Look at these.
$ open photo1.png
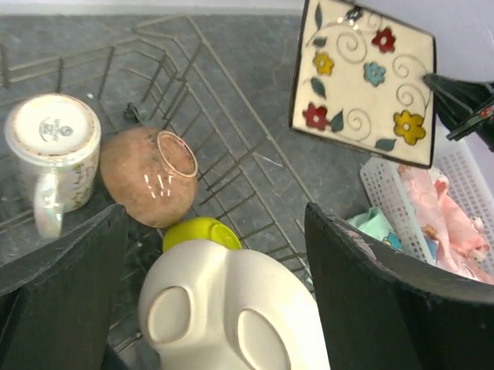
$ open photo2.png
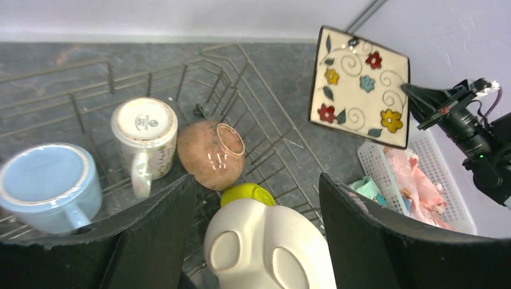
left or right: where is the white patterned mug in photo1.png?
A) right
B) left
B
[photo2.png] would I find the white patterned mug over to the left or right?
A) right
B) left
B
